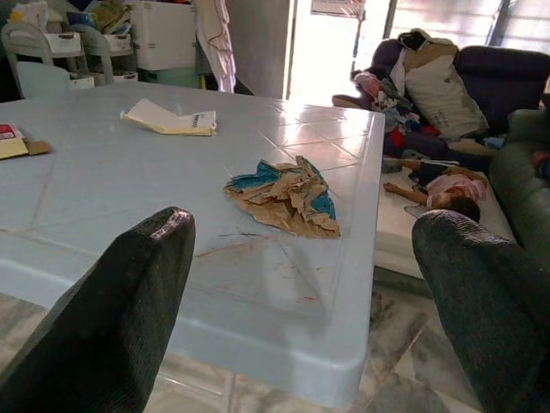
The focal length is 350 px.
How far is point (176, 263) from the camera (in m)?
0.086
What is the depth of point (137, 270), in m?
0.066
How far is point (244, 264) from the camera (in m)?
0.298
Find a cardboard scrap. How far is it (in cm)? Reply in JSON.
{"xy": [285, 195], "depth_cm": 35.9}
